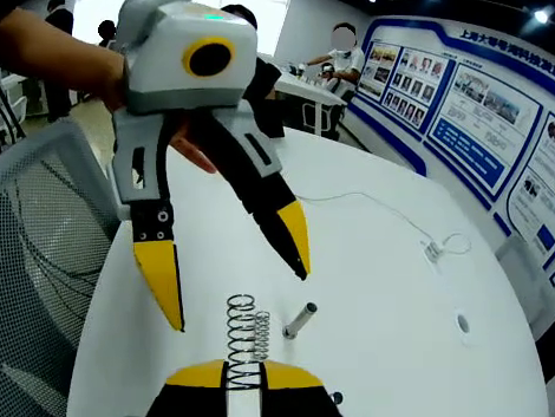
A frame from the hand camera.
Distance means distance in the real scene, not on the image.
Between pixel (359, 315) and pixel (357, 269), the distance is 3in.
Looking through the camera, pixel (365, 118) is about 150in away.
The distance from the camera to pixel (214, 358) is 8in.
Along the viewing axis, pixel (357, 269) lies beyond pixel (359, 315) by 3in.
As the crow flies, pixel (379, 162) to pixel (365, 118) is 134in.
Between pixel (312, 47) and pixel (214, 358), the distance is 189in.
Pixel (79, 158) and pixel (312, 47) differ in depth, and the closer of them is pixel (79, 158).
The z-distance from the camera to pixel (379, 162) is 34in.
